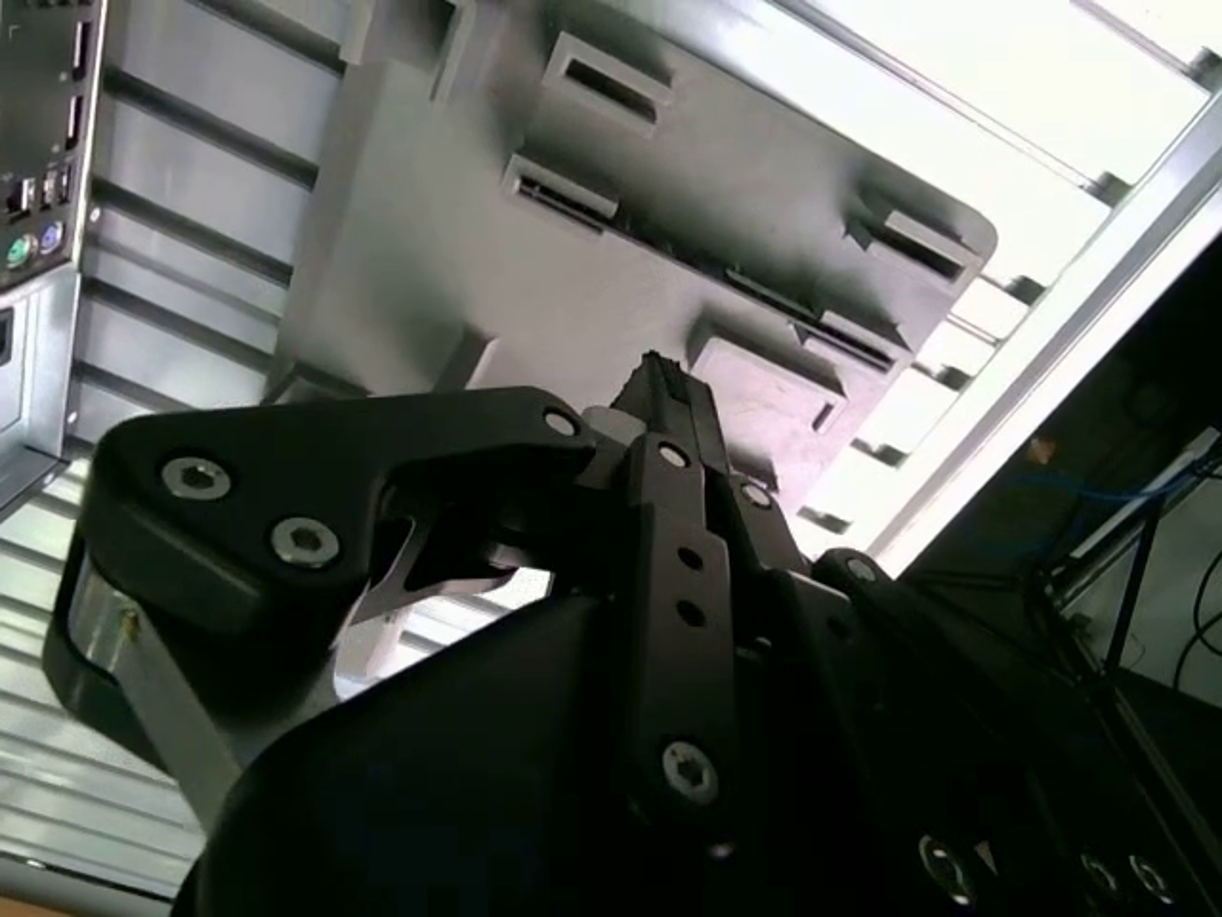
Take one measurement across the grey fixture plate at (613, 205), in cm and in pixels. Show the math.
Actual span ≈ 21.9 cm
Edge pixels: (325, 154), (939, 321)
Apparent span = √((939 - 325)² + (321 - 154)²) = 636 px
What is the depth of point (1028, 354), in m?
0.280
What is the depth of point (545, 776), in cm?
6.8
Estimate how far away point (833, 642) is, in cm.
9.2
